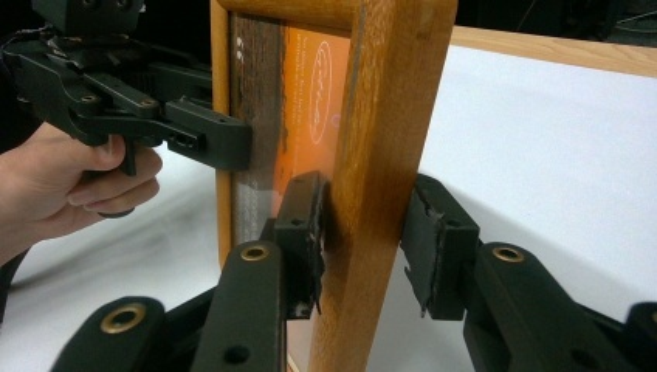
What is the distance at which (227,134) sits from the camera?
14.1 centimetres

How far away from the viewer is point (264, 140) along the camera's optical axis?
0.13m

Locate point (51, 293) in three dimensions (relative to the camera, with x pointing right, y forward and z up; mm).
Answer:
(-220, 266, -86)

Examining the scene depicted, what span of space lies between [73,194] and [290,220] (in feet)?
0.59

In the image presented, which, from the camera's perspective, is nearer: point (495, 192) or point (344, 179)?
point (344, 179)

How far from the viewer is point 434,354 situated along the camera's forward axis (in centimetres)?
16.1

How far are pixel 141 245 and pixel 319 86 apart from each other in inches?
10.10

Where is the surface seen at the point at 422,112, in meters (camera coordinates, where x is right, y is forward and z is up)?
(0.022, 0.077, 0.017)

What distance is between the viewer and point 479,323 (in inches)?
2.66

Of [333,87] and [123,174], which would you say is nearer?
[333,87]

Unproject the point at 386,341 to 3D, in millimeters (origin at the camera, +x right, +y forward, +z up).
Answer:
(30, 172, -80)

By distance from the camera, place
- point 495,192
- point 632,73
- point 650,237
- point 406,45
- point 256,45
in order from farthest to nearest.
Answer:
point 632,73
point 495,192
point 650,237
point 256,45
point 406,45

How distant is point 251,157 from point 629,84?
30.4cm

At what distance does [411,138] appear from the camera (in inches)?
3.11

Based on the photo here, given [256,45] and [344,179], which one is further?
[256,45]

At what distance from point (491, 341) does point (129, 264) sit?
0.921 ft

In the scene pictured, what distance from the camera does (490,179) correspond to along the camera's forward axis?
0.23 meters

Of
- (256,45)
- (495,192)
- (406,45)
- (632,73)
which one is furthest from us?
(632,73)

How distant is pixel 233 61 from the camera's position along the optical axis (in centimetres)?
14.2

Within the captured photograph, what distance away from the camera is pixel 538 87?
294 mm

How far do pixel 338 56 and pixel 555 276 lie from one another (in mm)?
165

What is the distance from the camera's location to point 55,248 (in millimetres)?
311

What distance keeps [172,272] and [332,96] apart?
0.22m
